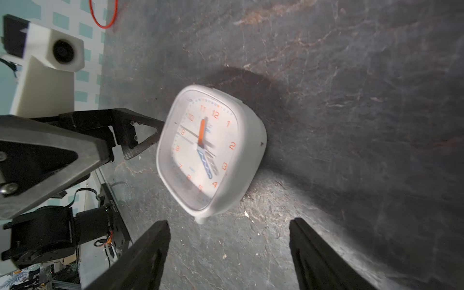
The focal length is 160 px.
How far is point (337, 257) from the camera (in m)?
0.061
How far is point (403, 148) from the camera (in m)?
0.088
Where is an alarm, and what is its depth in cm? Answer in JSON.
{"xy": [211, 144], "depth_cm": 12.8}
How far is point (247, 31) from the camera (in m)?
0.151
